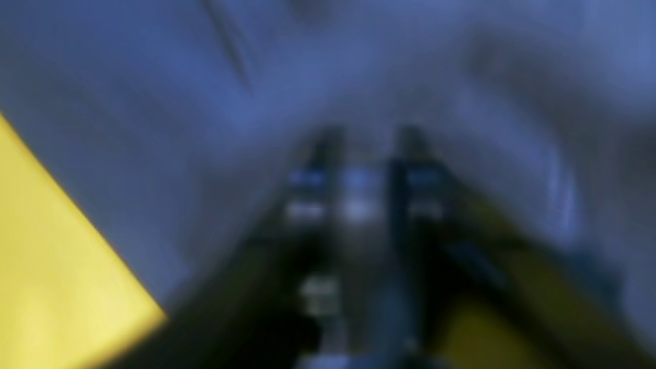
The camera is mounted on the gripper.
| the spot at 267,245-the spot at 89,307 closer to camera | the spot at 267,245 |
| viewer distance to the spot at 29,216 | 193 mm |
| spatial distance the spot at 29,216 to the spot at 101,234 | 32 mm |
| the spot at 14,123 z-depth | 190 mm |
